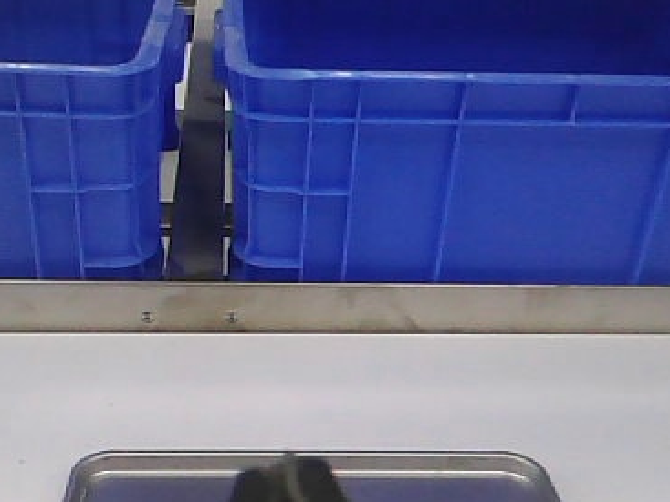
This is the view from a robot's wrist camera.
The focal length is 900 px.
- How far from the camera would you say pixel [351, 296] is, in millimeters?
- 611 mm
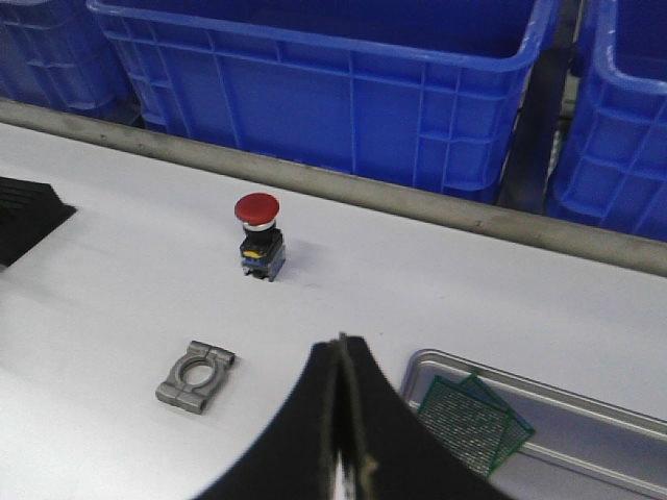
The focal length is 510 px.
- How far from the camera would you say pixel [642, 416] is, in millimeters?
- 364 mm
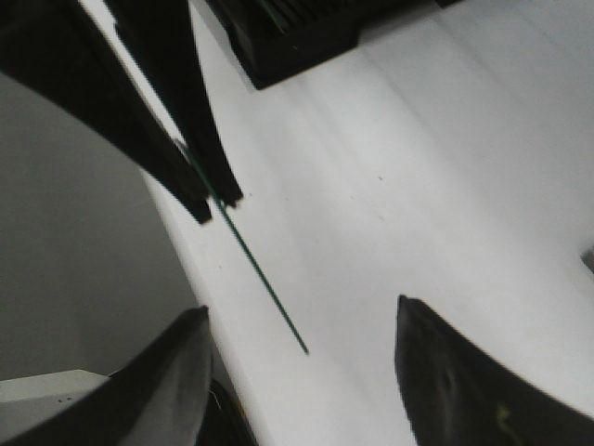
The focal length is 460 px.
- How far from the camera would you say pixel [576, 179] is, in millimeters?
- 310 mm
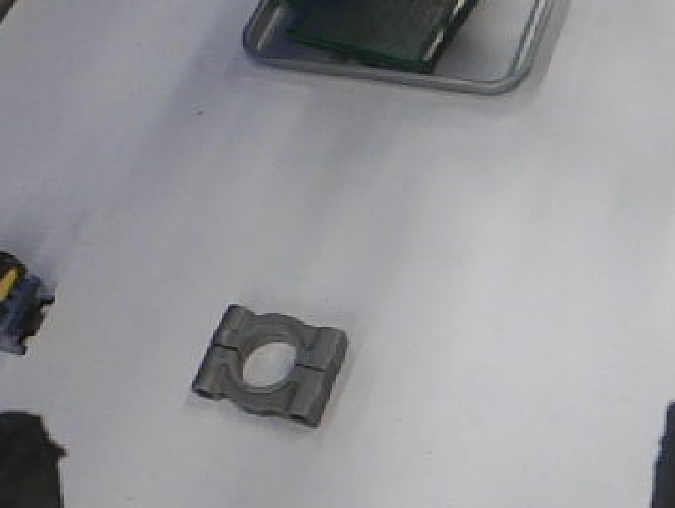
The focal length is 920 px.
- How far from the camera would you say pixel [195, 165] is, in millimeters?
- 436 mm
